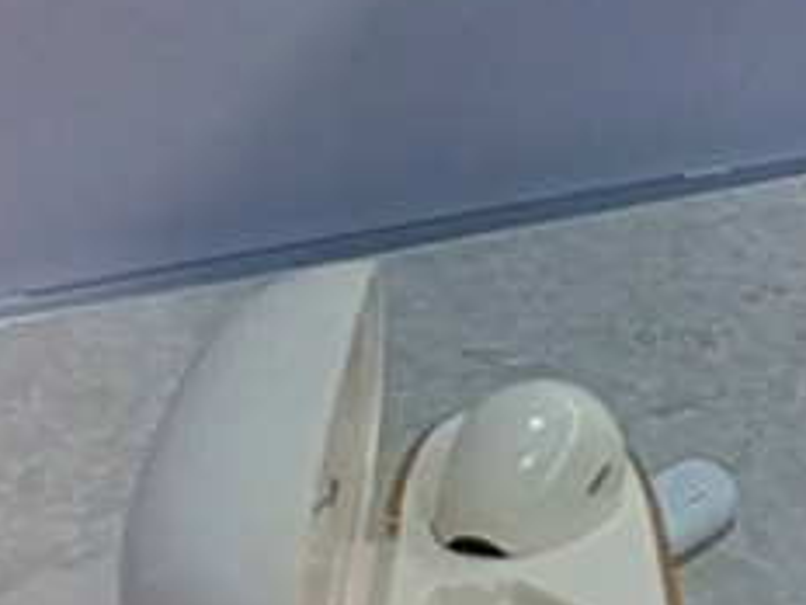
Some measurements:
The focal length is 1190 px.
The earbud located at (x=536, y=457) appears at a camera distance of 9cm.
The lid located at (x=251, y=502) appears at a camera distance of 8cm.
